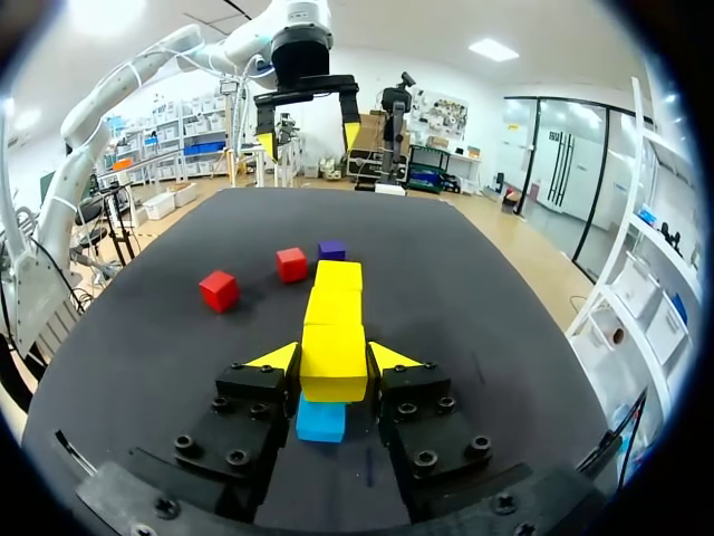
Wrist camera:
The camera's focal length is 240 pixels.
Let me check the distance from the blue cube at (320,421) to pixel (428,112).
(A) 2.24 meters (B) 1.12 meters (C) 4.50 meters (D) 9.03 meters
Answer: (C)
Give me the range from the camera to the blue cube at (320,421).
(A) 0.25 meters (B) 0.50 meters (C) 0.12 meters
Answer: (C)
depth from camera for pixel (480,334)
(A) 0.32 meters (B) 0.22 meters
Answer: (B)
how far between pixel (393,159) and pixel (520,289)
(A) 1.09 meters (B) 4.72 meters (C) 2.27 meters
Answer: (C)
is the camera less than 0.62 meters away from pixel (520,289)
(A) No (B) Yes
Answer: (B)
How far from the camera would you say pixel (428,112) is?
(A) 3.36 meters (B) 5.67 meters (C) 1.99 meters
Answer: (A)
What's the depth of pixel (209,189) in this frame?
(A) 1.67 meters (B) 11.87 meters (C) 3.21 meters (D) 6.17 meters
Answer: (C)
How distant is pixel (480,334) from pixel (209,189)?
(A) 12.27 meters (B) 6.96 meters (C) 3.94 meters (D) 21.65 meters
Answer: (C)
